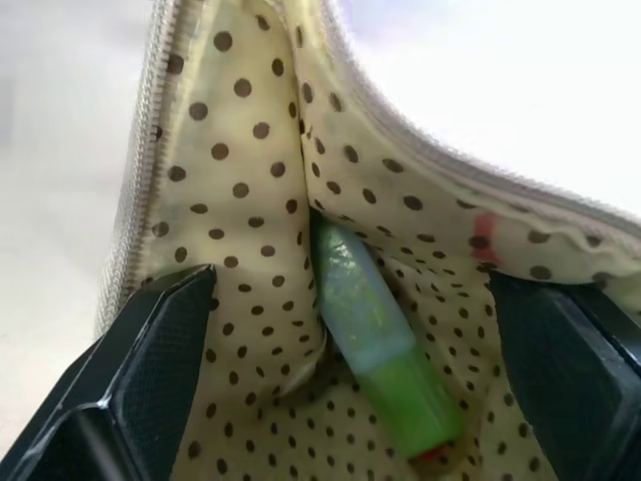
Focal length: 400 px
How wide does the pale green marker at [377, 346] measure? (Unit: centimeters)
around 2.1 cm

Range to the pale green marker at [377, 346]? (Unit: centimeters)
around 10.9 cm

How long is it, the pale green marker at [377, 346]? (Unit: centimeters)
around 6.9 cm

